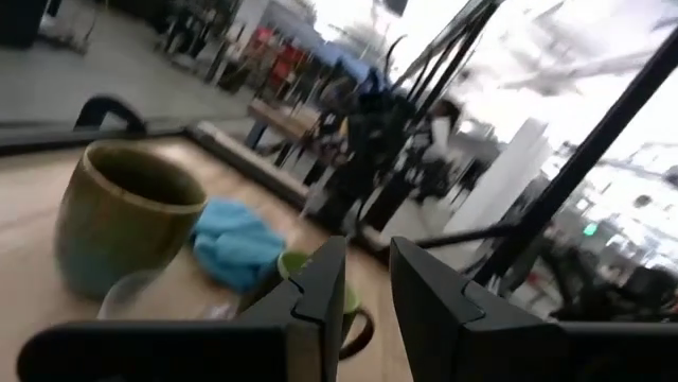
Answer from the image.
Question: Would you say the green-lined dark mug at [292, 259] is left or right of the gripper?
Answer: left

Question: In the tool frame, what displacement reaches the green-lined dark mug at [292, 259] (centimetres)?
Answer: 5.8 cm to the left / 11.8 cm down / 19.6 cm forward

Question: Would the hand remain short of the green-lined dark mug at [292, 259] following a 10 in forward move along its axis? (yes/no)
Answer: no

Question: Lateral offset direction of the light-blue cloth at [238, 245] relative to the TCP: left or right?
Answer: left

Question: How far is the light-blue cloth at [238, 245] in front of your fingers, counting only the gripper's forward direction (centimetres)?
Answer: 26.9 cm

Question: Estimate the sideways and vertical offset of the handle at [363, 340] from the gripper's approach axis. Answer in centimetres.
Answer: 1.2 cm to the right / 20.4 cm down

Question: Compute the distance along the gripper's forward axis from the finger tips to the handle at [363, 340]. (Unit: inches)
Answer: 7.1 in

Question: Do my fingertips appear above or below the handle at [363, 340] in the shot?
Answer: above

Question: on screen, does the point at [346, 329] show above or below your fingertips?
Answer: below

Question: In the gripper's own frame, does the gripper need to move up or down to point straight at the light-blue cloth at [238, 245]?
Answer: down

